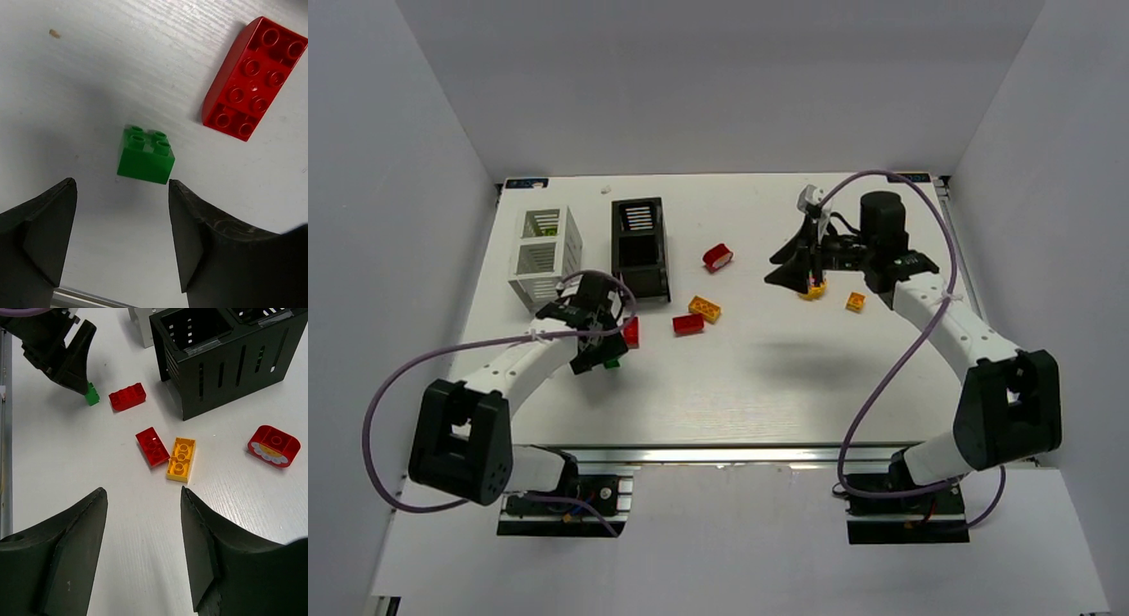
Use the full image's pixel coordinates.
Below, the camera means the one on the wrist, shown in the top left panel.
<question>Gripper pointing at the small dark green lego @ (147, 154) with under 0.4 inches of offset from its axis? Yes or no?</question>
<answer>No.</answer>
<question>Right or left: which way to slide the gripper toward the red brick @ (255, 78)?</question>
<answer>Right.</answer>
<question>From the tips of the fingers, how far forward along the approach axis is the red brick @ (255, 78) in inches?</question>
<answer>Around 1.6 inches.</answer>
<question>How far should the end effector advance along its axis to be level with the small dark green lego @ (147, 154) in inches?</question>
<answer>Around 0.5 inches.</answer>
